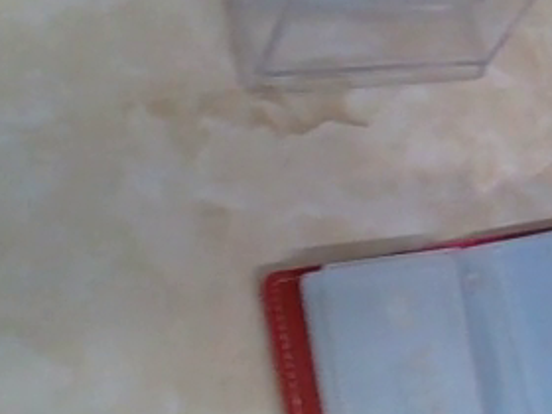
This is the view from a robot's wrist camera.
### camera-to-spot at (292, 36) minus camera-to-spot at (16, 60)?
Just about 38 mm.

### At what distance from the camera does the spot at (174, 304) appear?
Close to 240 mm.

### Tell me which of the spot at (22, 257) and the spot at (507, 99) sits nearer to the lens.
Going with the spot at (22, 257).

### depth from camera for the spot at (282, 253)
That's 258 mm.

